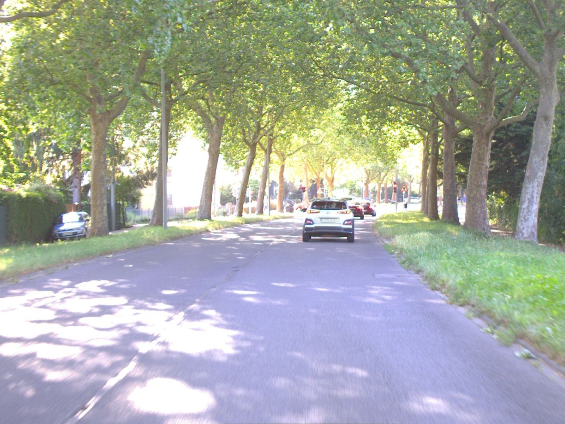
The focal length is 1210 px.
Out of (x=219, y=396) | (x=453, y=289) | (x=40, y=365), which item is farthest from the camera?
(x=453, y=289)

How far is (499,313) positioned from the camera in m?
15.1

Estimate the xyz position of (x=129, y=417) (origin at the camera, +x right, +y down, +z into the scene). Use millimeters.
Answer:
(-1043, 1391, 8278)

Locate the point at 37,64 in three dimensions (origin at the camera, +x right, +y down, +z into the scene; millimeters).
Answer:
(-7050, -4220, 34915)

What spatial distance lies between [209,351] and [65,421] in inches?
149

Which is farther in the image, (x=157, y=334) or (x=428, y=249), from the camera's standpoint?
(x=428, y=249)

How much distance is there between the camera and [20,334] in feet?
43.7

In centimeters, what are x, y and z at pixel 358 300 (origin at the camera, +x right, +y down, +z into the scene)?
(113, 132, 1813)

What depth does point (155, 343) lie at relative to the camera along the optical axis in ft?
41.1

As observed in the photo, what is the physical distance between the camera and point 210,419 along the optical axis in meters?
8.30

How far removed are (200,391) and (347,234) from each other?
107ft

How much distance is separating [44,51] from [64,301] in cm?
1716

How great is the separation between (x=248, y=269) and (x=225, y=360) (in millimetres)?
14405

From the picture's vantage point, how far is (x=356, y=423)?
8.15 metres

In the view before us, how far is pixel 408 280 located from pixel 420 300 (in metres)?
4.75

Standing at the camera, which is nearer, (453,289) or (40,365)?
(40,365)

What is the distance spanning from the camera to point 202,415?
27.6ft

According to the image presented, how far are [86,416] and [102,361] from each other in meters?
2.65

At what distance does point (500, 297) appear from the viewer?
16270 mm

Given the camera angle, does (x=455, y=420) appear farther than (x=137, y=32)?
No

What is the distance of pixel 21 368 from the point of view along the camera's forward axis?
10.6m

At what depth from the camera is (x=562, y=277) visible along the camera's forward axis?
19077 millimetres

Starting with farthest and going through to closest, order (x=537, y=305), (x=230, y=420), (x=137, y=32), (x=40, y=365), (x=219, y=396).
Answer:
(x=137, y=32) → (x=537, y=305) → (x=40, y=365) → (x=219, y=396) → (x=230, y=420)
